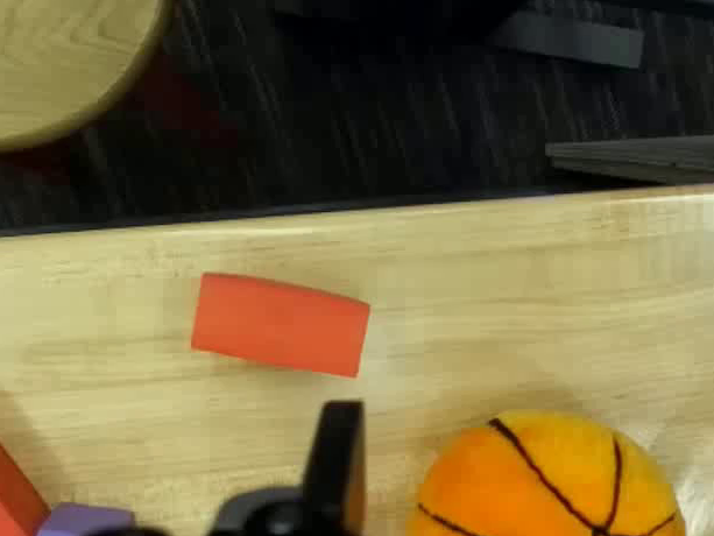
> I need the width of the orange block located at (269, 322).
Close to 4.1 centimetres.
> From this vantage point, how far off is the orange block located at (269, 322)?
Maybe 42.0 centimetres.
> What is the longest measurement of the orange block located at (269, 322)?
close to 8.2 centimetres
